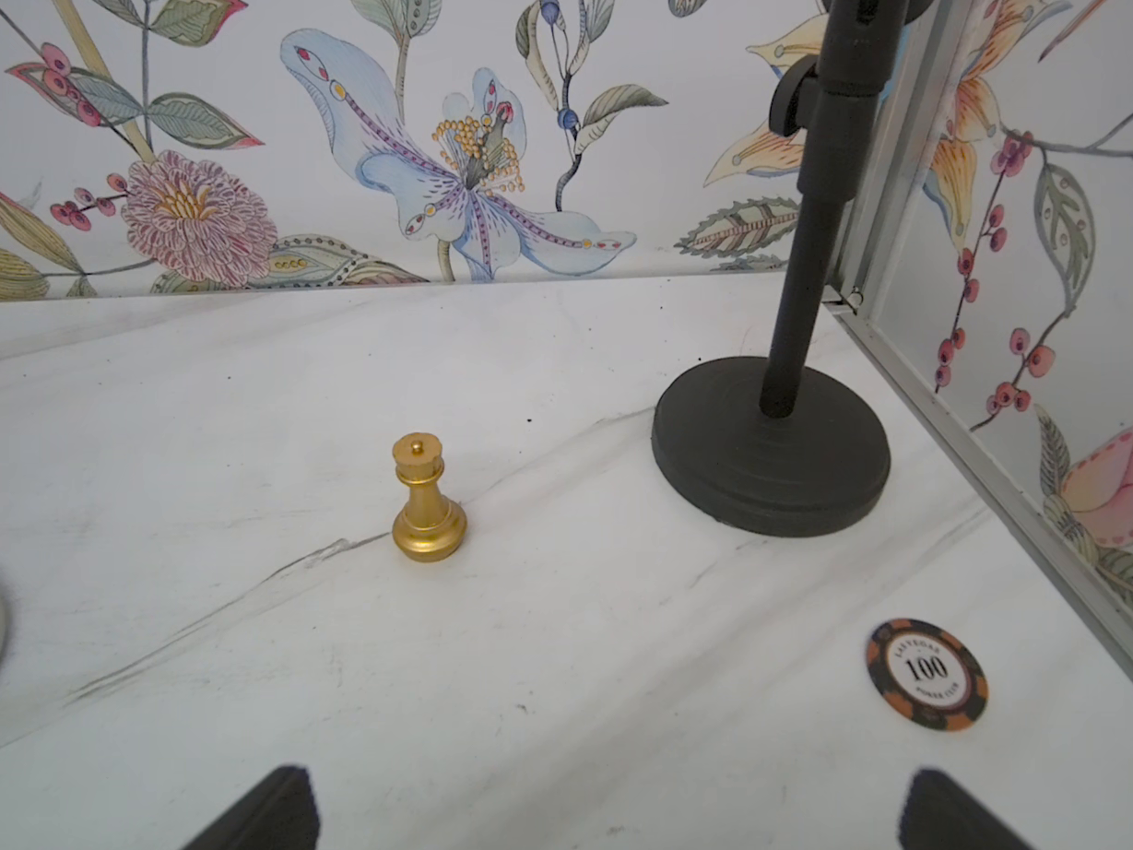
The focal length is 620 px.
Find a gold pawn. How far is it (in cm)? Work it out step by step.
Position in the image: (429, 525)
Endpoints: (429, 433), (429, 561)
Size in the image = 561 - 433 = 128 px
Real size ≈ 4.9 cm
Depth = focal length * real size / size in the image = 620 * 4.9 / 128 = 23.7 cm
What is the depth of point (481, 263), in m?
0.455
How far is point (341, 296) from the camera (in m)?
0.401
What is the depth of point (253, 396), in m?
0.321
